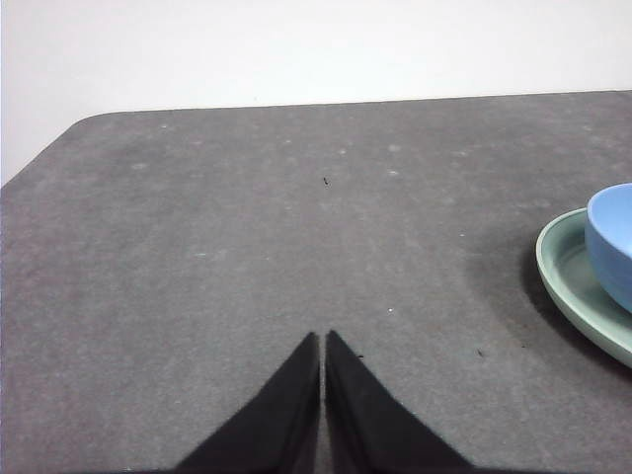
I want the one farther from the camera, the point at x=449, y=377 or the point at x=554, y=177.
the point at x=554, y=177
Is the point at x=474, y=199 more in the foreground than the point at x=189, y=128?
yes
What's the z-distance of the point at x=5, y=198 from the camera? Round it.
around 45 centimetres
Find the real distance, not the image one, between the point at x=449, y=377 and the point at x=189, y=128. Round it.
around 50 centimetres
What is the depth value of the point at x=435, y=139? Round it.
around 56 centimetres
